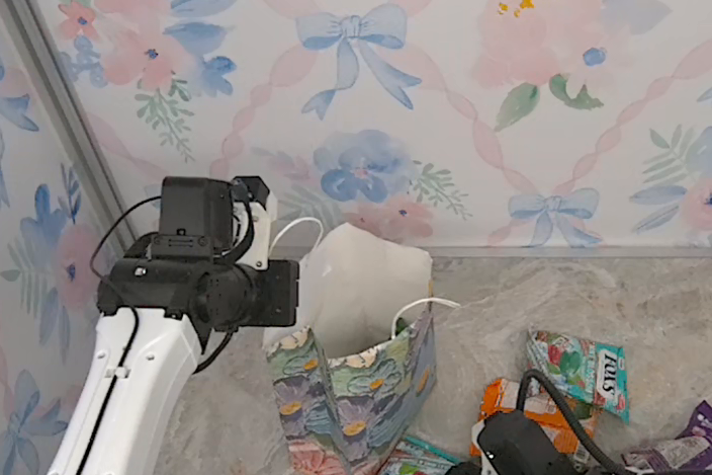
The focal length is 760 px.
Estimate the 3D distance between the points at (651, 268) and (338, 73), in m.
0.571
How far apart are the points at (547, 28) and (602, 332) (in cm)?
43.5
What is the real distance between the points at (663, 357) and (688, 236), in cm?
26.2
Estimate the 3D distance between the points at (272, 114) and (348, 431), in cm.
48.9
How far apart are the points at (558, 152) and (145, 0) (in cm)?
59.2
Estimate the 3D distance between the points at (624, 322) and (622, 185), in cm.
21.5
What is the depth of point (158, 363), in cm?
52.4
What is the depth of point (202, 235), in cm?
62.3
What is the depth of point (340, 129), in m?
1.096
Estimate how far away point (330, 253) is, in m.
0.893
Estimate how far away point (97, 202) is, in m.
1.144
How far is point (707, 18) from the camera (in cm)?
96.9
